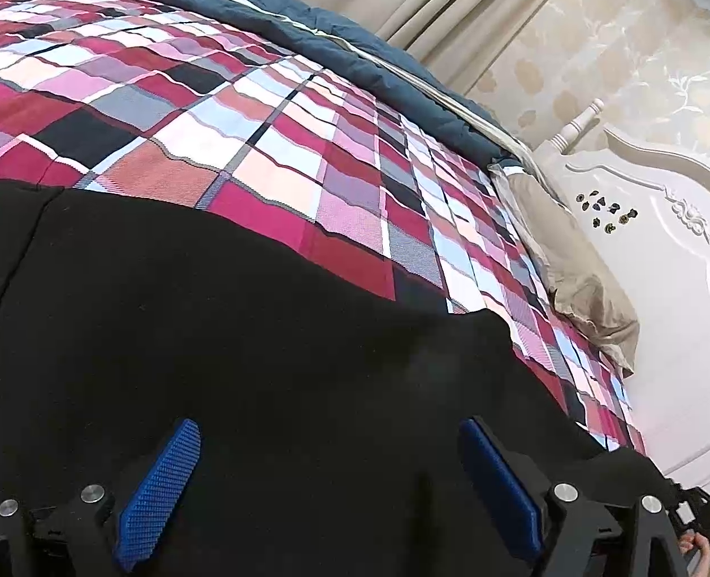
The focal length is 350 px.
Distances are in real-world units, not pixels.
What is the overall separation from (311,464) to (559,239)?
0.680 meters

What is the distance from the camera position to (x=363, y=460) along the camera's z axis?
125 mm

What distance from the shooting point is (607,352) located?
61.6 cm

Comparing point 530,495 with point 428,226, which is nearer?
point 530,495

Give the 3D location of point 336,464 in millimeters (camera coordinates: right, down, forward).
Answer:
(-6, 66, 118)

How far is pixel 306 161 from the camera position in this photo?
0.300 m

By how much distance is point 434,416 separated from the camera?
6.17 inches

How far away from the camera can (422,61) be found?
1319 millimetres

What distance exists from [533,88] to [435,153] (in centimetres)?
112.3

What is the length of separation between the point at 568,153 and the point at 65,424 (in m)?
1.712

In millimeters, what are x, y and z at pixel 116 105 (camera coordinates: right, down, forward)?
(-175, -147, 192)

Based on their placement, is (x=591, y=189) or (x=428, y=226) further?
(x=591, y=189)

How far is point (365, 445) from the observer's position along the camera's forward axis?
129 millimetres

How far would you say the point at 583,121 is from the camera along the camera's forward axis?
116.9 centimetres

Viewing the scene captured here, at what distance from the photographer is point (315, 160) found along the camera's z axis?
12.42 inches

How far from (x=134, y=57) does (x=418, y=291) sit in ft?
1.244

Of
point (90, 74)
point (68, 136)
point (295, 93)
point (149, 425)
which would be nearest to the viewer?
point (149, 425)
